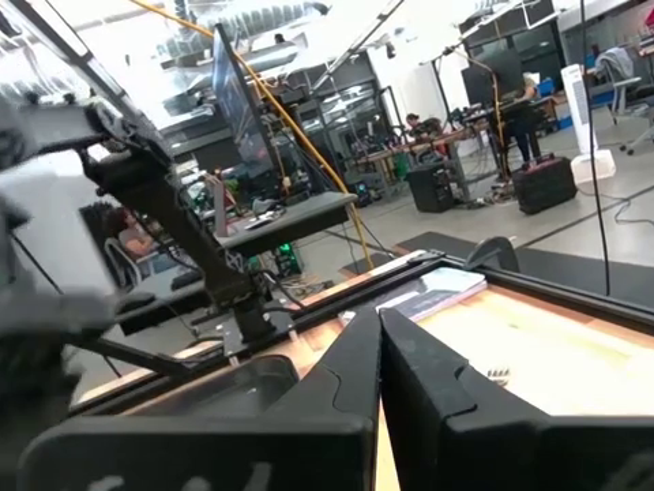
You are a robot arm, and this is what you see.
Operator: Estimate depth: the point at [403, 56].
A) 3.2m B) 5.3m
Robot: B
Operator: Distance of the point at [70, 248] from the lens?
A) 46.5m B) 10.1m C) 4.7m D) 21.6m
Robot: C
Operator: Out of the point at [164, 388] and the point at [59, 236], which one is the farther away?
A) the point at [59, 236] B) the point at [164, 388]
Robot: A
Operator: Would you say the point at [37, 63] or the point at [203, 115] is farther from the camera?
A) the point at [37, 63] B) the point at [203, 115]
Robot: B
Operator: Report the depth value at the point at [450, 293].
A) 1.3m B) 0.7m
Robot: B
